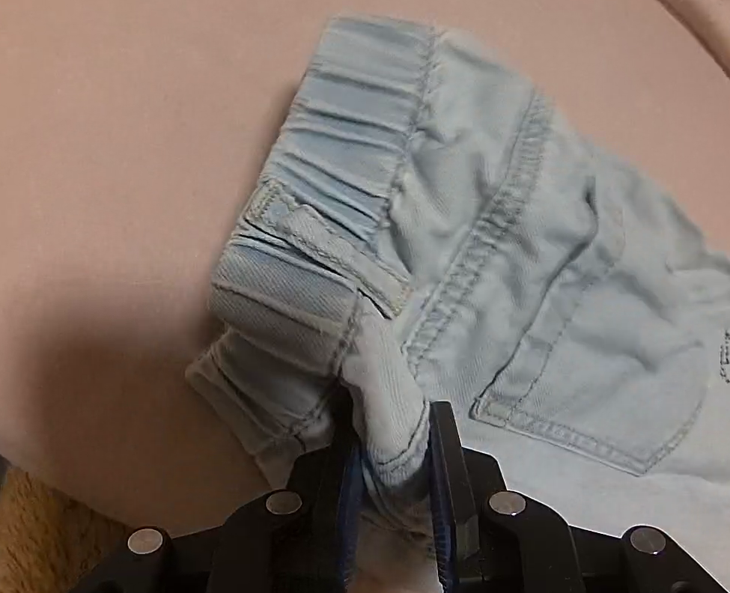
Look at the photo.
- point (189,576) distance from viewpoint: 6.4 centimeters
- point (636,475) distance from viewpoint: 15.6 centimeters
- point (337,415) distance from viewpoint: 10.8 centimeters
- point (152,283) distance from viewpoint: 11.6 centimeters
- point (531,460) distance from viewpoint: 13.9 centimeters
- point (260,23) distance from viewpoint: 15.6 centimeters
